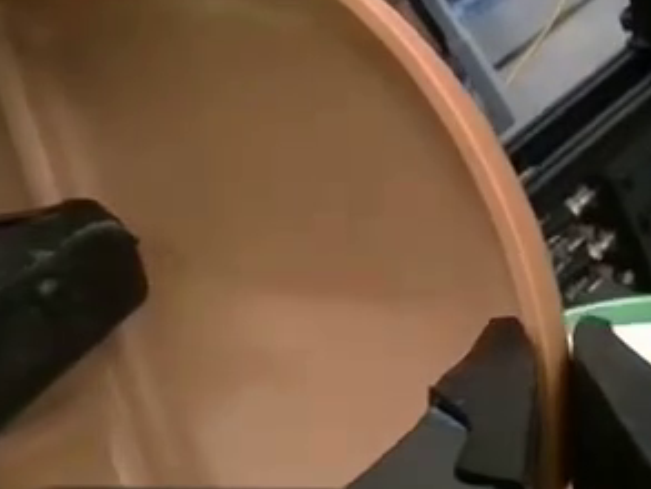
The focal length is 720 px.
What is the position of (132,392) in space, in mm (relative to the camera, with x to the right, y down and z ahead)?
(-39, 30, 158)

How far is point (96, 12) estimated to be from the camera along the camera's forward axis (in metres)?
0.138

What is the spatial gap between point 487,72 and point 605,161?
71.0 cm

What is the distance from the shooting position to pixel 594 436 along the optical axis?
0.074m

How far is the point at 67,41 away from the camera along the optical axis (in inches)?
5.65

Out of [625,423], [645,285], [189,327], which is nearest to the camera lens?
[625,423]

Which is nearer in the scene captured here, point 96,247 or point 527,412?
point 527,412

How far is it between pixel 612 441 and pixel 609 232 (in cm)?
43.7

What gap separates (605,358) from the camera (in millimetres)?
84

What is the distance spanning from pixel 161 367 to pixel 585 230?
14.94 inches

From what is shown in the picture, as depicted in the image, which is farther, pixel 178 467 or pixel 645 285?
pixel 645 285

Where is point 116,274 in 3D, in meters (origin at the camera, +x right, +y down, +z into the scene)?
(-0.034, 0.005, 0.128)

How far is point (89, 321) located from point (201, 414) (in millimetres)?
43

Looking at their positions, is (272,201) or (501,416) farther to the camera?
(272,201)

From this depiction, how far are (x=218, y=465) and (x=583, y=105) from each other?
406 millimetres

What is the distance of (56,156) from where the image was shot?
15.2 centimetres

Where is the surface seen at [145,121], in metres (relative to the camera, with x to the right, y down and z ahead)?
(-0.033, -0.024, 0.145)

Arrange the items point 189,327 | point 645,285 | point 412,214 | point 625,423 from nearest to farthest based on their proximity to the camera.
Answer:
point 625,423
point 412,214
point 189,327
point 645,285

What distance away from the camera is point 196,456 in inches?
6.14

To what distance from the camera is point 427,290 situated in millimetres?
124

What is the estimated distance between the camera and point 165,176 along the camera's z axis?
0.148 m

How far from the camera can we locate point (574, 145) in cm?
44.7

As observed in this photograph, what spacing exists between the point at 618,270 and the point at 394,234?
1.333ft
